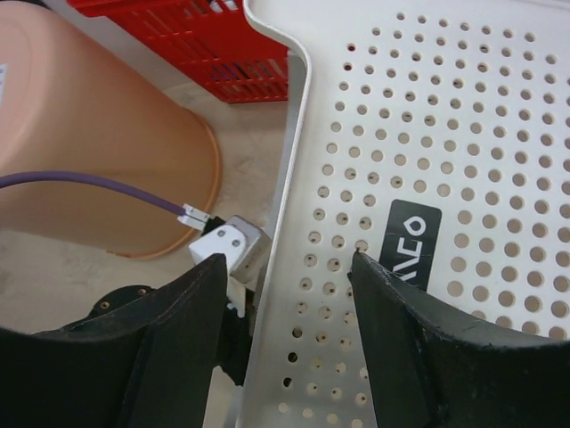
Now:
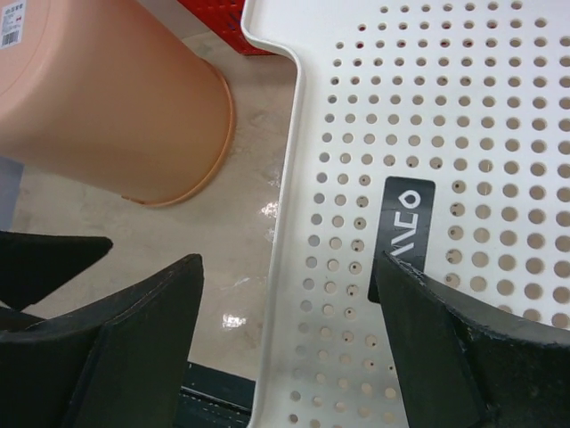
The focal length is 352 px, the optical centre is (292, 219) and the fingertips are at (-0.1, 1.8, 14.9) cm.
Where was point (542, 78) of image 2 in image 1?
[550, 115]
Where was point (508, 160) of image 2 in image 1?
[513, 194]
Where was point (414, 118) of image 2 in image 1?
[425, 139]
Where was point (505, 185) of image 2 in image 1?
[509, 220]
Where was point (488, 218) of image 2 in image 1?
[491, 253]
